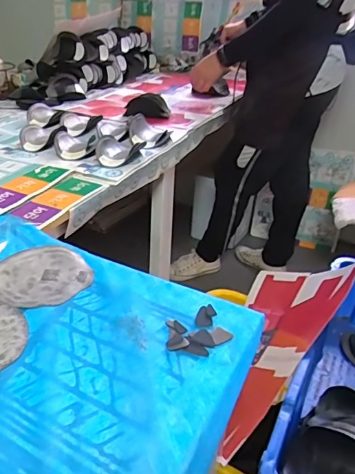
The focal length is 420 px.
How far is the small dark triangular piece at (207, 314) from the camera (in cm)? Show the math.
Edge pixels: (208, 304), (208, 327)
True size ≈ 3.0 cm
Size in the image = 327 − 304 = 23 px
Distance = focal length × true size ÷ size in the image = 420 × 3.0 ÷ 23 = 54.8 cm
